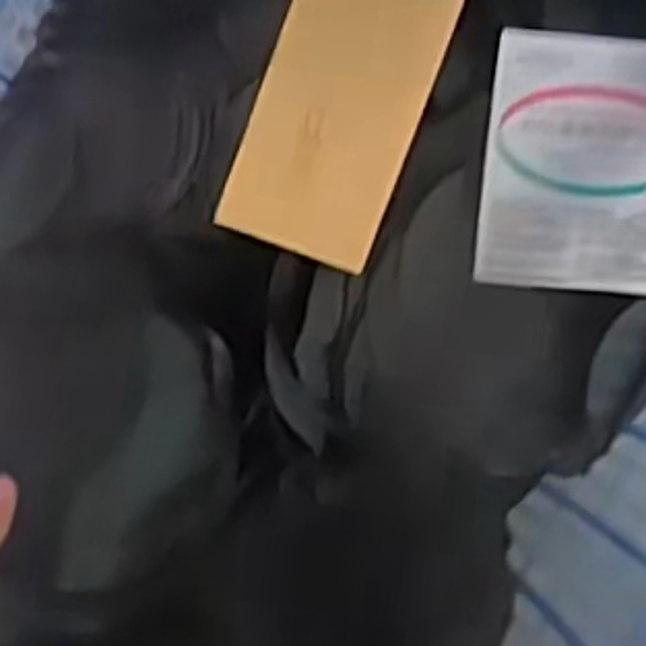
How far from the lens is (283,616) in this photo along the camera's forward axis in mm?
861

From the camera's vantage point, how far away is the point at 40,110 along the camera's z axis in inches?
31.30

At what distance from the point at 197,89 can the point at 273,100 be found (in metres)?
0.049

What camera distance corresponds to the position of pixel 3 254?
806mm

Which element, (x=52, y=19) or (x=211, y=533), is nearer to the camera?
(x=52, y=19)

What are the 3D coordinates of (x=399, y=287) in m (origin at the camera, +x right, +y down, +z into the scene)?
(0.049, -0.023, 0.812)

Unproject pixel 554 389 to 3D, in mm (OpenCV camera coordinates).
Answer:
(152, 42, 833)

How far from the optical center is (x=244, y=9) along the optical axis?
2.543ft

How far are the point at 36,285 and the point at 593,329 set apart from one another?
36.6 centimetres

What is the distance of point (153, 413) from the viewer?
0.863m

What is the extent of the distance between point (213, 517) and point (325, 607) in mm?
98

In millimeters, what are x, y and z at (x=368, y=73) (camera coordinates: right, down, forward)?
(29, -159, 782)

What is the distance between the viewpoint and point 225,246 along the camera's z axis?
82.5cm

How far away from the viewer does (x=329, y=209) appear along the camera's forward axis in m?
0.804

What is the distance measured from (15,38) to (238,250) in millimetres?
197

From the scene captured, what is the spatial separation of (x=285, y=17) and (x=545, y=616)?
40.9 cm

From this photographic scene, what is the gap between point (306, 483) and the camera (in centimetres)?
83.4

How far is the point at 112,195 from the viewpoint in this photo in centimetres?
81.2

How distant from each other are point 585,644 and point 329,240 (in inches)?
11.25

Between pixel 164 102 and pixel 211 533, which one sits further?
pixel 211 533
